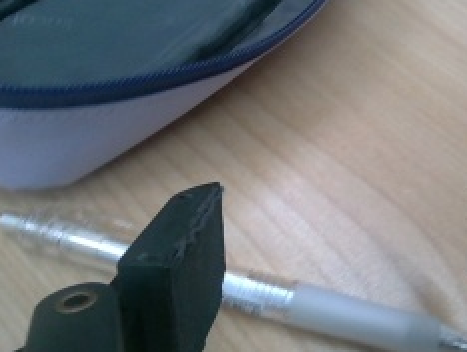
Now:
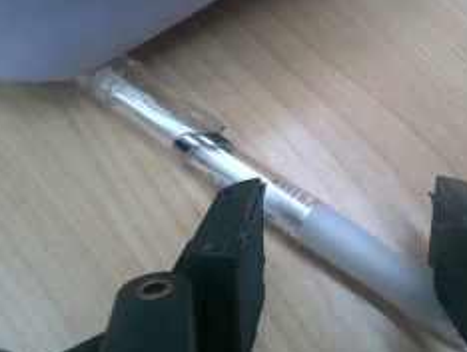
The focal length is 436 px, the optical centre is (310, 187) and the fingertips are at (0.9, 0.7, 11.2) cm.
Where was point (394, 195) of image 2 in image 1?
[369, 259]
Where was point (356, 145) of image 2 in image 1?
[331, 212]
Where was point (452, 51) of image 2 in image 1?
[412, 115]
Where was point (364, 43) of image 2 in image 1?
[332, 114]
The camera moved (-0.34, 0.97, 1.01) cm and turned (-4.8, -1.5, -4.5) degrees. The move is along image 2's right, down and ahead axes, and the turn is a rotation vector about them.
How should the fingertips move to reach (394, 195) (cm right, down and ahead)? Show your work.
In image 1: (369, 259)
Lens distortion: small
Without the rotation = (369, 259) rotated by (4.8, 1.5, 4.5) degrees = (376, 227)
Parallax in y = 227 - 195 = 32 px
Pixels from centre = 227 - 187 = 40 px
Depth = (focal length * move down - pixels from centre * move ahead) / parallax = (436 * 0.97 - 40 * 1.01) / 32 = (422.92 - 40.4) / 32 = 382.52 / 32 = 12.0 cm
Right of the camera = (x - centre x) * depth / focal length = (394 - 310) * 12.0 / 436 = 2.3 cm
Down from the camera = (y - centre y) * depth / focal length = (195 - 187) * 12.0 / 436 = 0.2 cm
Offset = (right, down, depth) - fingertips = (2.3, 0.2, 12.0) - (0.9, 0.7, 11.2) = (1.4, -0.5, 0.8) cm
Between the fingers? maybe
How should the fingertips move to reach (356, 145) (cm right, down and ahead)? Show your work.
In image 1: (331, 212)
Lens distortion: small
Without the rotation = (331, 212) rotated by (4.8, 1.5, 4.5) degrees = (342, 178)
Parallax in y = 178 - 145 = 33 px
Pixels from centre = 178 - 187 = -9 px
Depth = (focal length * move down - pixels from centre * move ahead) / parallax = (436 * 0.97 - (-9) * 1.01) / 33 = (422.92 - (-9.09)) / 33 = 432.01 / 33 = 13.1 cm
Right of the camera = (x - centre x) * depth / focal length = (356 - 310) * 13.1 / 436 = 1.4 cm
Down from the camera = (y - centre y) * depth / focal length = (145 - 187) * 13.1 / 436 = -1.3 cm
Offset = (right, down, depth) - fingertips = (1.4, -1.3, 13.1) - (0.9, 0.7, 11.2) = (0.5, -2.0, 1.9) cm
Between the fingers? no
